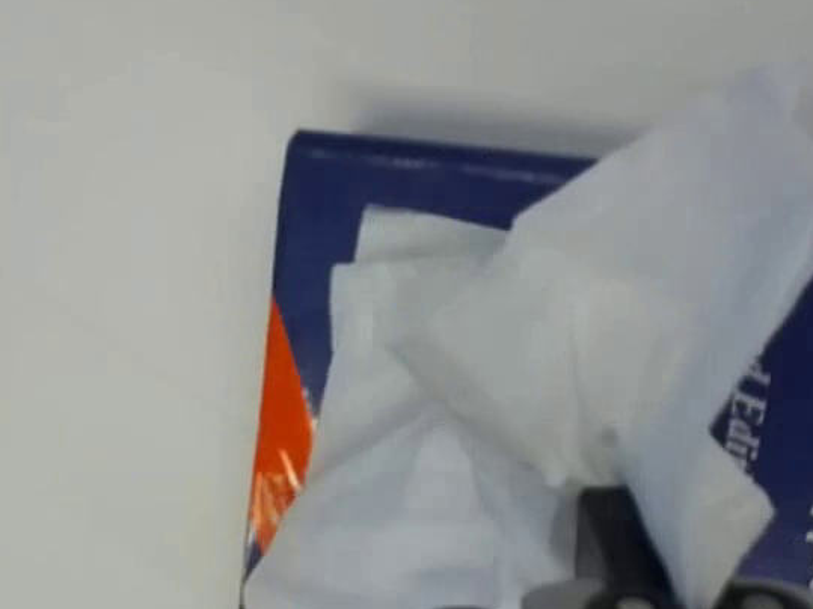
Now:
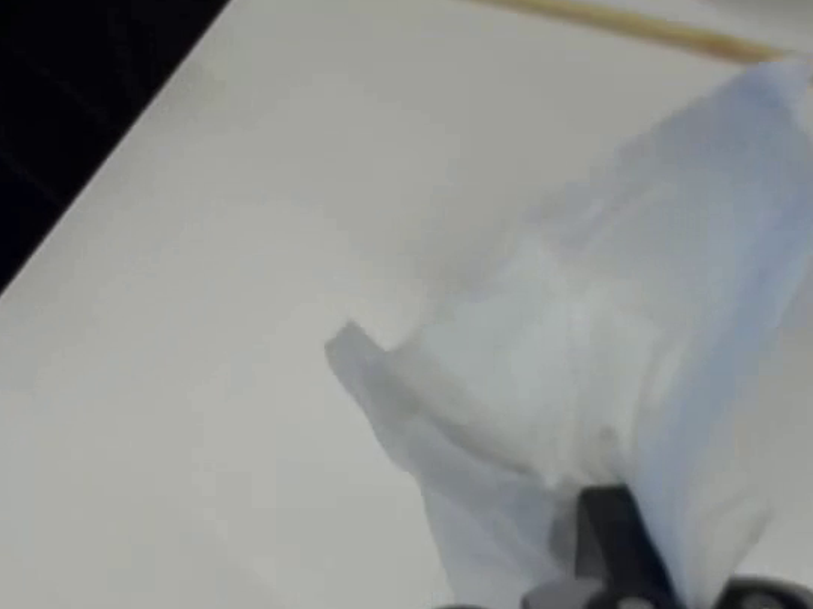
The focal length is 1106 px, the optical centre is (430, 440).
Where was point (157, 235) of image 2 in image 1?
out of view
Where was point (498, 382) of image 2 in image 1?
moved
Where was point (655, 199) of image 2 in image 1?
moved
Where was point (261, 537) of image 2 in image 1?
[82, 48]
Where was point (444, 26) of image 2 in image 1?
out of view
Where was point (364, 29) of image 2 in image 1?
out of view
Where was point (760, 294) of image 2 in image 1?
moved
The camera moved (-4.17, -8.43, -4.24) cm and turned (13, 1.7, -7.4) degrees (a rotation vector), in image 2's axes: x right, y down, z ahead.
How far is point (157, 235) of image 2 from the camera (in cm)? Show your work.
Same point in image 1: out of view, so can't triangulate
Depth ≈ 39.4 cm
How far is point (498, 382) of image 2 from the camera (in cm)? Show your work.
Same point in image 1: it moved, so can't triangulate
Depth ≈ 17.3 cm
